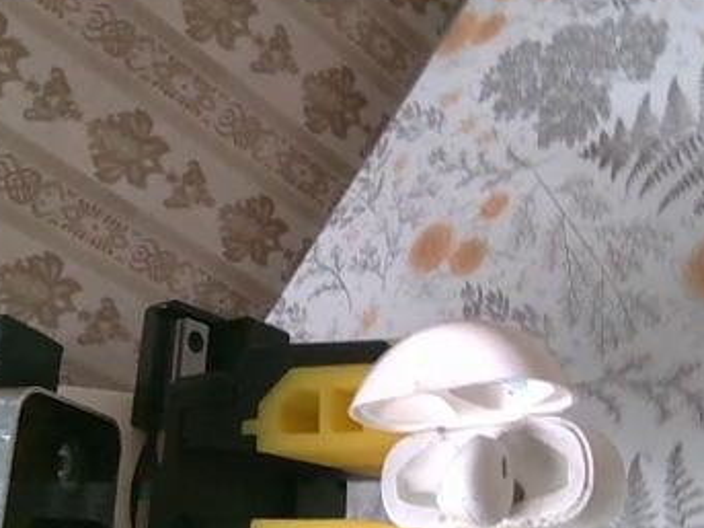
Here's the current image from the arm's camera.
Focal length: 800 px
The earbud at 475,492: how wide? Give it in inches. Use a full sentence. The true width of the earbud at 475,492 is 0.5 inches.
